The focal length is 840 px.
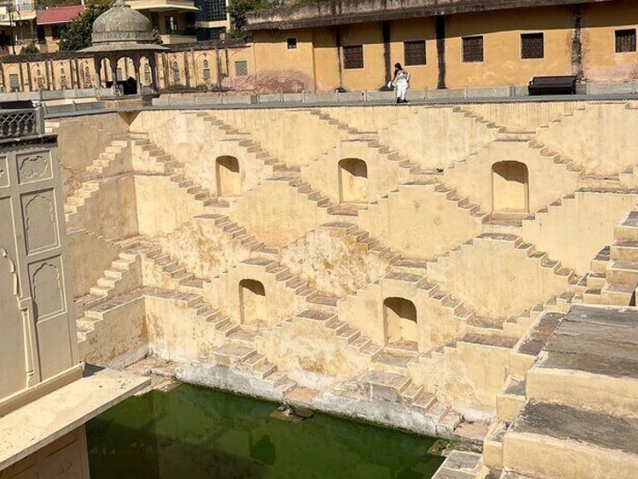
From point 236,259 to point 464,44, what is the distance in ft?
30.1

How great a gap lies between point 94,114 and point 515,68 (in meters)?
11.7

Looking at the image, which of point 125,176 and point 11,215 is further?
point 125,176

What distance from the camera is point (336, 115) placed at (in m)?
21.4

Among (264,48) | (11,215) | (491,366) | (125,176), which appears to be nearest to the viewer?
(11,215)

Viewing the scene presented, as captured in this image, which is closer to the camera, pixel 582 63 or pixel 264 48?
pixel 582 63

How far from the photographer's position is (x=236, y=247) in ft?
68.0

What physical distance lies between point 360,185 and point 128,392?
1087 centimetres

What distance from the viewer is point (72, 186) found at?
22104mm

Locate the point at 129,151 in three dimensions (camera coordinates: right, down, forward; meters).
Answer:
(-5.29, -2.45, 23.51)

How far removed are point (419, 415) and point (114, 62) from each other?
15443 millimetres

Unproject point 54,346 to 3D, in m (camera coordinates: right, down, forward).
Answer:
(-3.49, 1.41, 11.09)

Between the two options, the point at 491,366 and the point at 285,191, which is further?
the point at 285,191

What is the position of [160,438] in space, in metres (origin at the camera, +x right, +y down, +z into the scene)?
(-3.24, 4.06, 17.19)

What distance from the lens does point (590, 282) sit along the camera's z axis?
10.1 meters

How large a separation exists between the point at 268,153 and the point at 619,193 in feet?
31.9

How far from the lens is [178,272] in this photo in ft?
70.7

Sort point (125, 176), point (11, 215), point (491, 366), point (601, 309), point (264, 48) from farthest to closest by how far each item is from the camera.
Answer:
point (264, 48) > point (125, 176) > point (491, 366) > point (11, 215) > point (601, 309)

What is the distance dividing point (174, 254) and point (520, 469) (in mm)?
17268

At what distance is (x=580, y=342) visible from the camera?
6441mm

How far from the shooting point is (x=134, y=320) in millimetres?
20678

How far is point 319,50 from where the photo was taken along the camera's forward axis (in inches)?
1044

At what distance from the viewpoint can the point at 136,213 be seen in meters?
23.2
